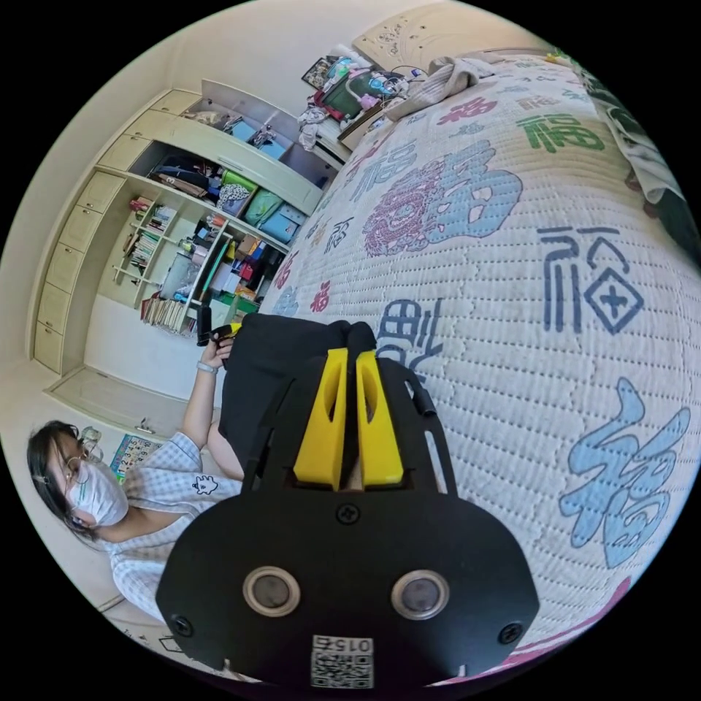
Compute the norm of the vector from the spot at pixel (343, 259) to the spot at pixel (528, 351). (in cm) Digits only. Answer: 24.0
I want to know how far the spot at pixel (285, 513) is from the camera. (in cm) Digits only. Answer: 4.3
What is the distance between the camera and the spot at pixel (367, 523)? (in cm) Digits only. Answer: 4.2
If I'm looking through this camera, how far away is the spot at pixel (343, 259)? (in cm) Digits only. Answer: 25.9
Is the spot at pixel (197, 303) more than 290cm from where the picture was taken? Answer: no
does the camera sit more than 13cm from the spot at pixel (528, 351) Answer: no
